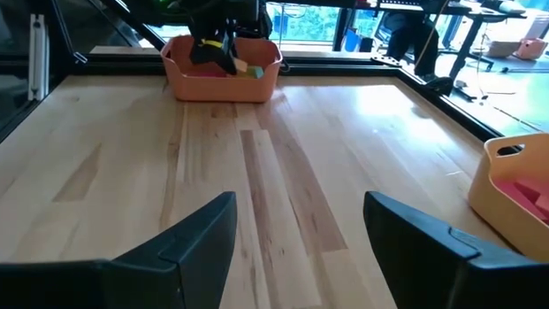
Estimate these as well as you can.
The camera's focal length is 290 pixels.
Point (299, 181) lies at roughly 36.7 centimeters from the camera.
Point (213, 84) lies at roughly 48.7 centimeters from the camera.
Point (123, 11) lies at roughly 51.7 centimeters from the camera.
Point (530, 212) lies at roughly 31.2 centimeters from the camera.
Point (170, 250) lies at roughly 6.4 centimeters from the camera.
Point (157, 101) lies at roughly 50.7 centimeters from the camera.
